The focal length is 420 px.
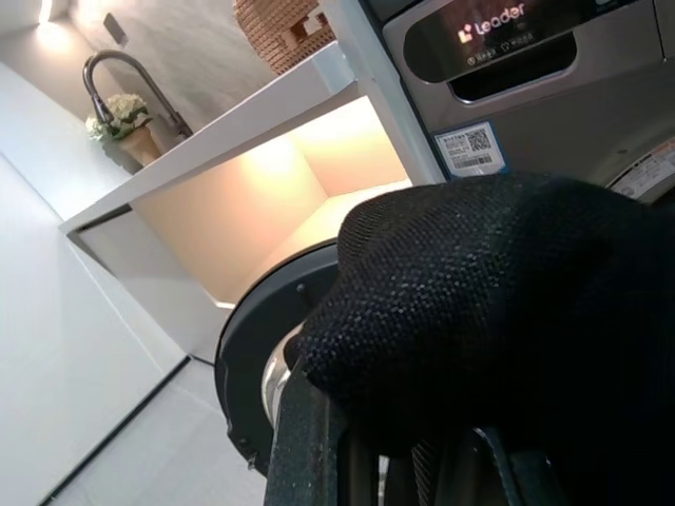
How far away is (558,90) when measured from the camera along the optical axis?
30.5cm

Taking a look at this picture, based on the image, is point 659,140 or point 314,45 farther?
point 314,45

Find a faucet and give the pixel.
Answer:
(155, 89)

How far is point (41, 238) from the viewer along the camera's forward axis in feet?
4.751

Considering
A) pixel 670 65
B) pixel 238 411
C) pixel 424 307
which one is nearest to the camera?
pixel 424 307

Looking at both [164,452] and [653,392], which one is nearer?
[653,392]

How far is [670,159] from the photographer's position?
29.5 centimetres

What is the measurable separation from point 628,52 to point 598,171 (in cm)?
9.2

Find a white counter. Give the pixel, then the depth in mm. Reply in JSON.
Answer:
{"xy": [264, 115], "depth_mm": 431}

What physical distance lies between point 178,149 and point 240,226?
0.473 m

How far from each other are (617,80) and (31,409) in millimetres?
1853

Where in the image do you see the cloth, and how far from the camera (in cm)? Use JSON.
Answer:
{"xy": [496, 307], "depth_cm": 7.3}

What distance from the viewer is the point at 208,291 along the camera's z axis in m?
1.003

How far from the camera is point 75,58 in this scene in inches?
56.93

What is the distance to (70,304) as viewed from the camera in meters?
1.510

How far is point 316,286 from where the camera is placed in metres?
0.402

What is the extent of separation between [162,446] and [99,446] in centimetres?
37.7

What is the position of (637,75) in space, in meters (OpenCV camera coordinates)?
(0.203, -0.125, 0.272)

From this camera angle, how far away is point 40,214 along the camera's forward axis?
1443 millimetres

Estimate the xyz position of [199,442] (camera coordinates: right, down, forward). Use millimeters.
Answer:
(-444, 591, 1326)
